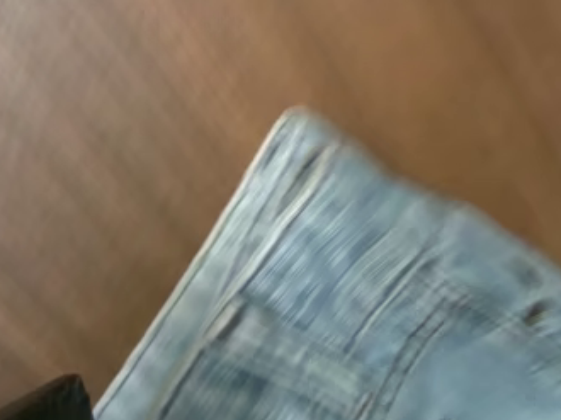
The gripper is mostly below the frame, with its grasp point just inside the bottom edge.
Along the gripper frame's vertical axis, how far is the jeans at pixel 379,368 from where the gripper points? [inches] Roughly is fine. Down by 3 in.
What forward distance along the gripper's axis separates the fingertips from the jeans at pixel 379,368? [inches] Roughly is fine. Approximately 4 in.
